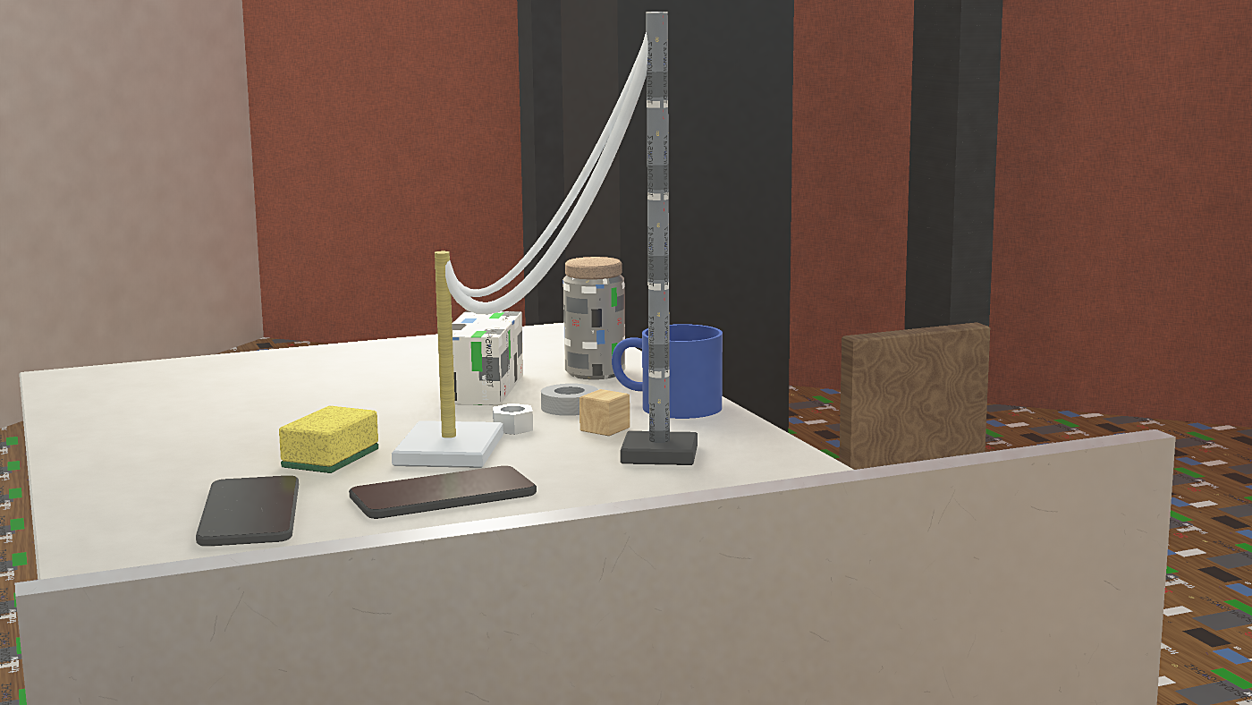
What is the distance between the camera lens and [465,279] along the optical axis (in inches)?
182.46

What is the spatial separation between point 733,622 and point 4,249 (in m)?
3.399

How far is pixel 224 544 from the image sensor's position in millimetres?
1277

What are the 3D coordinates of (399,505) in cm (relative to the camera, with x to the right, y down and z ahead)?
(-19.1, 12.8, 134.6)

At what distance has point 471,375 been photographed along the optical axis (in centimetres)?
168.4

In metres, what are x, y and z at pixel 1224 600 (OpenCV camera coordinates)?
(1.050, 0.435, 2.803)

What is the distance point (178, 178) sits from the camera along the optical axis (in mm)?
4526

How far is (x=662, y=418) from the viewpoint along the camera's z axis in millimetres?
1489

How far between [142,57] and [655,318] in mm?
3269

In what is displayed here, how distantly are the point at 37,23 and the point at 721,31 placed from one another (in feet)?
6.017

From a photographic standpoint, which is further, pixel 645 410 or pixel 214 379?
pixel 214 379

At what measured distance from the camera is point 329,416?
150.8 centimetres

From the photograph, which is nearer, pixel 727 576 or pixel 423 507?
pixel 727 576

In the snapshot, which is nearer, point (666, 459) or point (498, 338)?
point (666, 459)

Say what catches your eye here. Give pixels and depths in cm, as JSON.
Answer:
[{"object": "box", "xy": [486, 357], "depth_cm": 167.7}, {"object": "phone", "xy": [249, 511], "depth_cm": 133.4}]

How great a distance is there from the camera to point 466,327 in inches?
67.80

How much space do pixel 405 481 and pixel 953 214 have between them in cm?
233.8

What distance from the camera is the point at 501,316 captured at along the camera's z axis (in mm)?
1775
